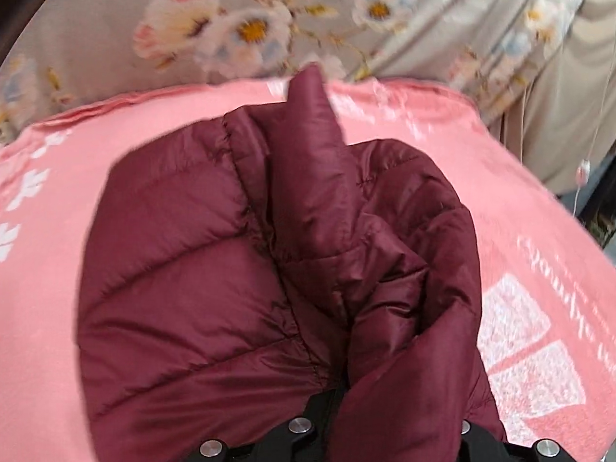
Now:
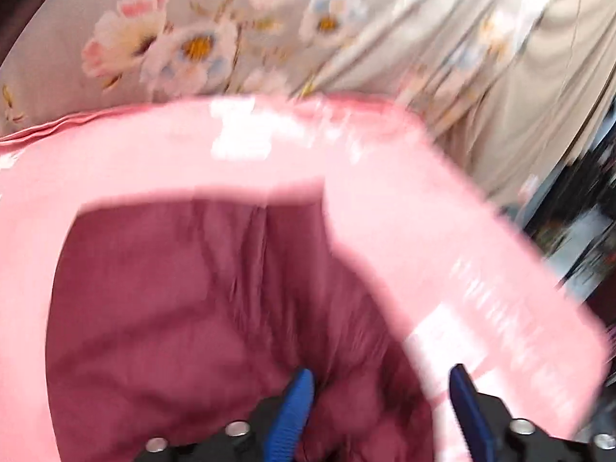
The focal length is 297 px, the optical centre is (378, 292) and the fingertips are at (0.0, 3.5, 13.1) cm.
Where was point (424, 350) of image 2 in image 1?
[494, 313]
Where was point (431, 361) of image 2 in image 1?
[500, 324]
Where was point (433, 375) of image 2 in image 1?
[502, 338]
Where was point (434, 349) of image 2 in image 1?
[503, 313]
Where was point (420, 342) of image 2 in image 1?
[489, 306]
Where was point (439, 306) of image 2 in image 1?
[505, 276]
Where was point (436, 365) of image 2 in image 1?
[504, 329]
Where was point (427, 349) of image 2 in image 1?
[496, 312]
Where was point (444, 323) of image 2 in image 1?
[511, 291]
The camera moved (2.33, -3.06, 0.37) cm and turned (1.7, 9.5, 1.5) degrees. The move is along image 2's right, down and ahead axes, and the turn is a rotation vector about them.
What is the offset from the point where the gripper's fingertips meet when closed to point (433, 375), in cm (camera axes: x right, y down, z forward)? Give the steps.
Match in image 1: (502, 338)
Lens distortion: small
Without the rotation = (502, 338) rotated by (-1.7, -9.5, -1.5) degrees = (449, 342)
Shift in y = 342 - 375 = -33 px
Pixels from centre = 342 - 292 = 50 px
Depth = (focal length * move down - pixels from centre * move ahead) / shift = (297 * (-3.06) - 50 * 0.37) / (-33) = (-908.82 - 18.5) / (-33) = -927.32 / (-33) = 28.1 cm
Right of the camera ~ 5.4 cm
Down from the camera ~ 8.1 cm
From the fingertips = (right, down, depth) - fingertips = (5.4, 8.1, 28.1) - (0.0, 3.5, 13.1) = (5.4, 4.6, 15.0) cm
Is that point where the fingertips would close? no
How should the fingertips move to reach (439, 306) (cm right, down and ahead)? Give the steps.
Match in image 1: (505, 276)
Lens distortion: too large to triangulate
Estimated depth ~ 37.5 cm
Right of the camera = (x - centre x) * depth / focal length = (439 - 378) * 37.5 / 297 = 7.7 cm
Down from the camera = (y - centre y) * depth / focal length = (306 - 292) * 37.5 / 297 = 1.8 cm
From the fingertips = (right, down, depth) - fingertips = (7.7, 1.8, 37.5) - (0.0, 3.5, 13.1) = (7.7, -1.7, 24.4) cm
Is that point where the fingertips would close? no
